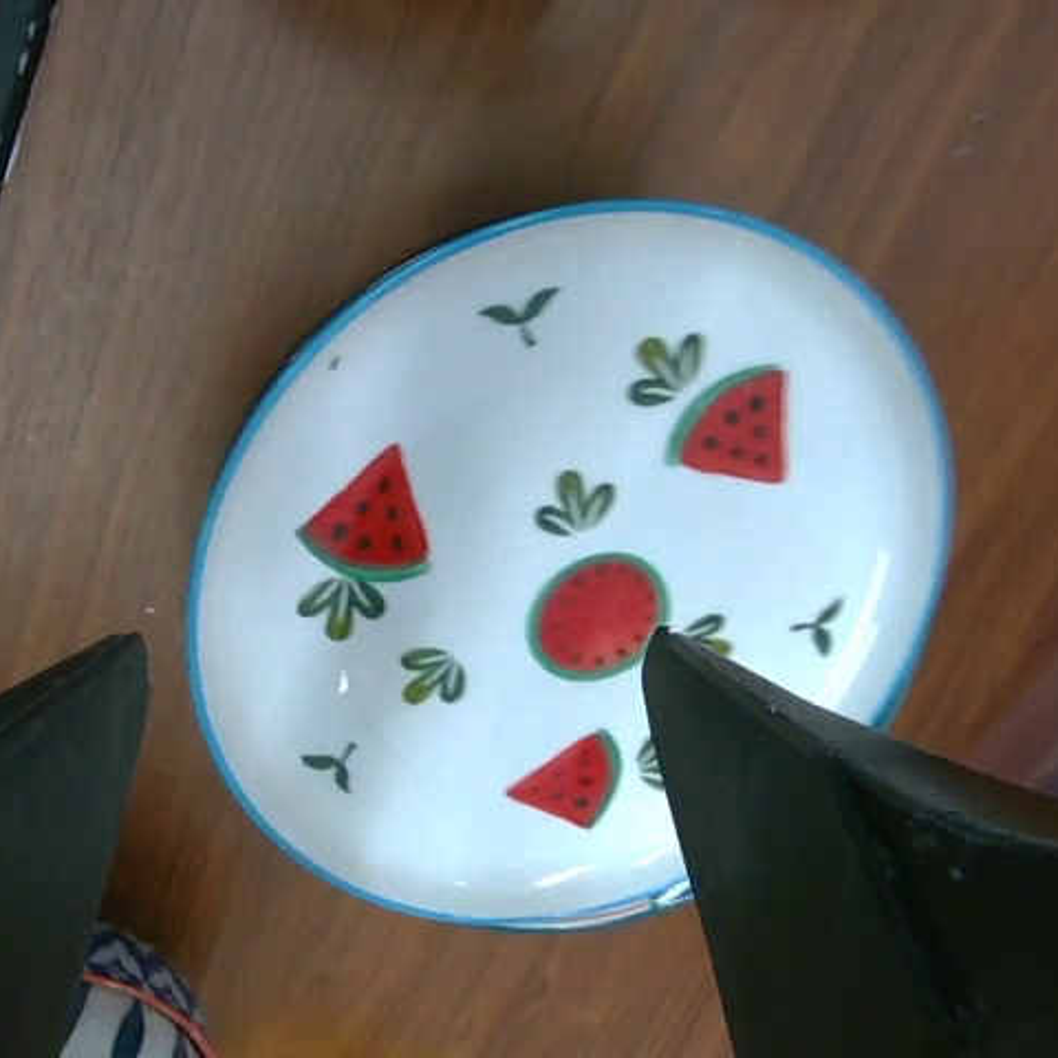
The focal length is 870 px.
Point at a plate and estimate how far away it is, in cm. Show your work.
Position in the image: (600, 424)
Endpoints: (259, 822), (871, 296)
Size in pixels = sqrt((871 - 259)**2 + (822 - 296)**2) = 807 px
Physical size ~ 20.1 cm
Depth = focal length * physical size / size in pixels = 870 * 20.1 / 807 = 21.7 cm
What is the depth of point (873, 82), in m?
0.236
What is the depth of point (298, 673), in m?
0.223
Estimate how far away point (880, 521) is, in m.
0.236
